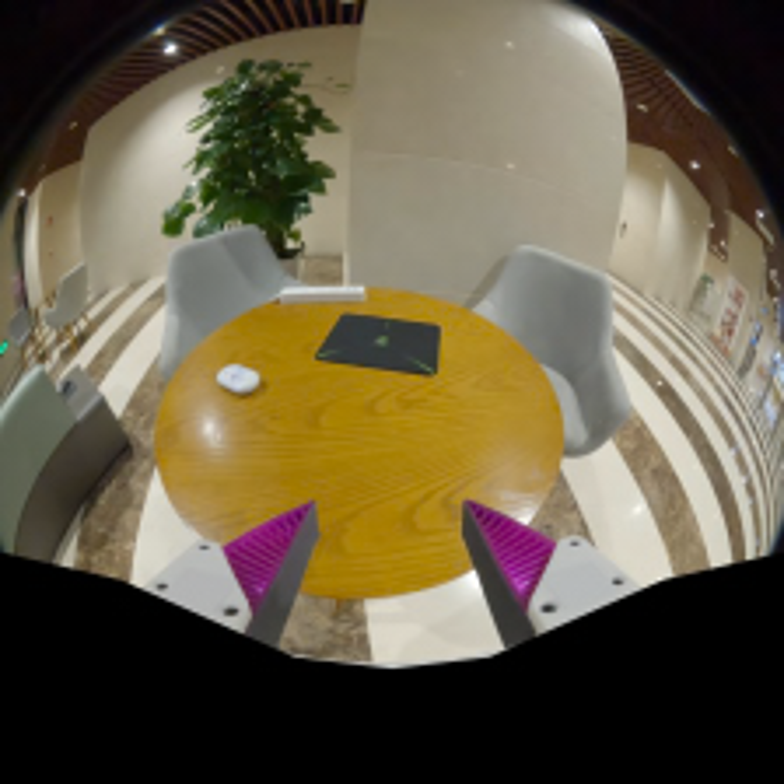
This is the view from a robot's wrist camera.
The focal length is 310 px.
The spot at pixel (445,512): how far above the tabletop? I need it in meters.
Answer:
About 0.000 m.
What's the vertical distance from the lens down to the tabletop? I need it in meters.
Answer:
About 0.369 m.
